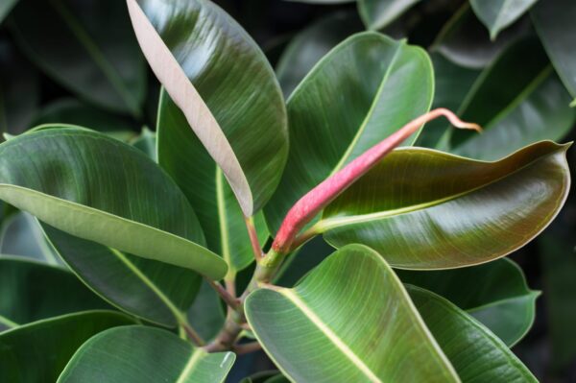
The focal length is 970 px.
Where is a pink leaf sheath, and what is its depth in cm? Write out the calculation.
Position in the image: (350, 177)
Opposite edges: (272, 246), (446, 109)
Size in pixels = sqrt((446 - 272)^2 + (246 - 109)^2) = 221 px
Physical size: about 12.0 cm
Distance from the camera = focal length * physical size / size in pixels = 970 * 12.0 / 221 = 52.7 cm
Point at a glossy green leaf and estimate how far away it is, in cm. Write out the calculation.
Position in the image: (450, 206)
Opposite edges: (318, 226), (567, 187)
Size in pixels = sqrt((567 - 318)^2 + (226 - 187)^2) = 252 px
Physical size: about 15.1 cm
Distance from the camera = focal length * physical size / size in pixels = 970 * 15.1 / 252 = 58.1 cm
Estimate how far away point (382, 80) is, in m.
0.687
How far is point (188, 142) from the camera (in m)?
0.671
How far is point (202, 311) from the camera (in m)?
0.770
